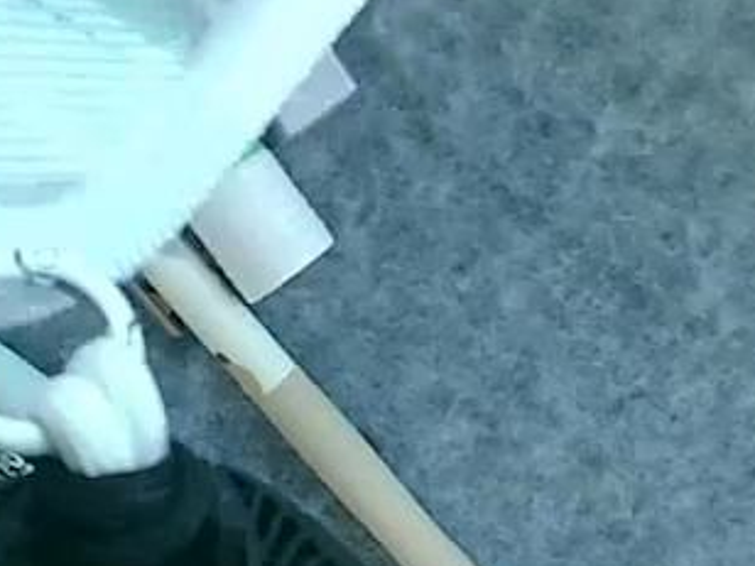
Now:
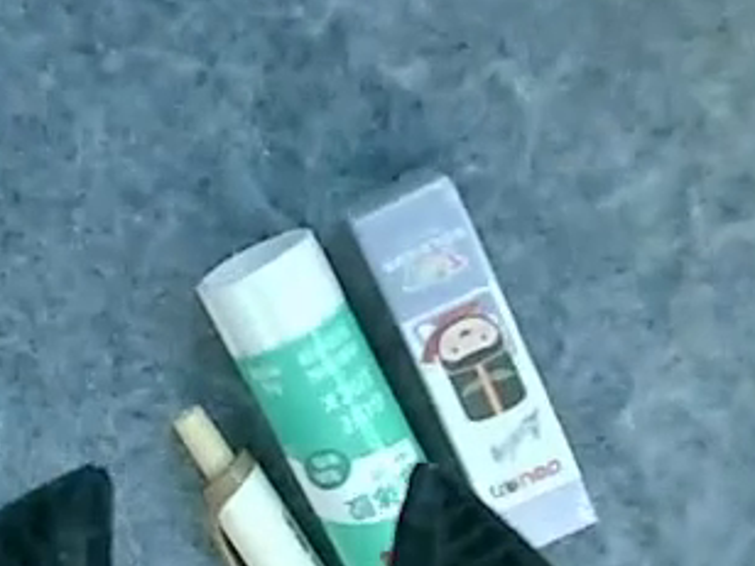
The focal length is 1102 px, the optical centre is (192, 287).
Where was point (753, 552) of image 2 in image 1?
[518, 130]
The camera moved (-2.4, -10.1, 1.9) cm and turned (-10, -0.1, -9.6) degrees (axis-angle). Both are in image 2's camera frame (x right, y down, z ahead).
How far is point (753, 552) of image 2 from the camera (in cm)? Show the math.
Same point in image 1: (518, 130)
Lens distortion: small
With the camera's turn undone = (518, 130) rotated by (10, 0.1, 9.6) degrees = (571, -12)
Disparity in y = -12 - 552 = -564 px
Pixels from centre = -12 - 287 = -299 px
Depth = (focal length * move down - pixels from centre * move ahead) / disparity = (1102 * (-10.1) - (-299) * 1.9) / (-564) = (-11130.2 - (-568.1)) / (-564) = -10562.1 / (-564) = 18.7 cm
